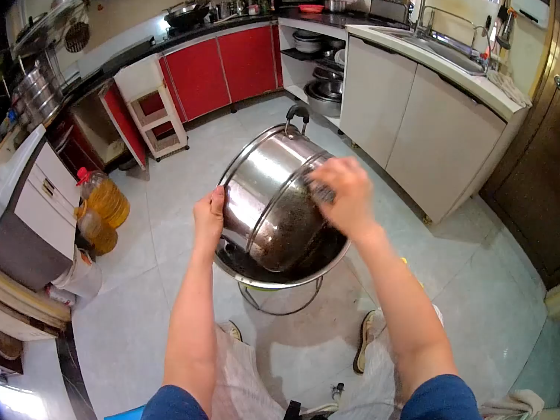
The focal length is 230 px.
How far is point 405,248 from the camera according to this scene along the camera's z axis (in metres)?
0.904

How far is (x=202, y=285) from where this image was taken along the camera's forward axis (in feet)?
1.200

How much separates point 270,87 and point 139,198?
1.245 meters

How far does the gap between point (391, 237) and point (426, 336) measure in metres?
0.790

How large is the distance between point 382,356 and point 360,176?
13.61 inches

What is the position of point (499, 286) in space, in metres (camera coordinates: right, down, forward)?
(1.180, 0.406, 0.746)

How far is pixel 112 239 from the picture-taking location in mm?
1078

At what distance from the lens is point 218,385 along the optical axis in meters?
0.313

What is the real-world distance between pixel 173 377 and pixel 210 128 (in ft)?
5.238

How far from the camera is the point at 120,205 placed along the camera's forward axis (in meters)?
1.105

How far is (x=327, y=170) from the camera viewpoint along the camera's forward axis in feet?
1.144

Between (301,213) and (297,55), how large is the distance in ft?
4.823

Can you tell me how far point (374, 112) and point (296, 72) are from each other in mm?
841

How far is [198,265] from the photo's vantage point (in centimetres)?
37.3

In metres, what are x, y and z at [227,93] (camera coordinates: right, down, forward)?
(-0.394, -0.859, 1.507)

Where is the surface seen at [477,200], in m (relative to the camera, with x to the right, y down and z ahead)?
(1.201, -0.068, 1.008)

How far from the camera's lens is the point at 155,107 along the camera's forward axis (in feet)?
3.831

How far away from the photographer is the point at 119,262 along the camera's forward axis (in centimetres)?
101.2

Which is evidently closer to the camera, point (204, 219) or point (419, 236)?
point (204, 219)
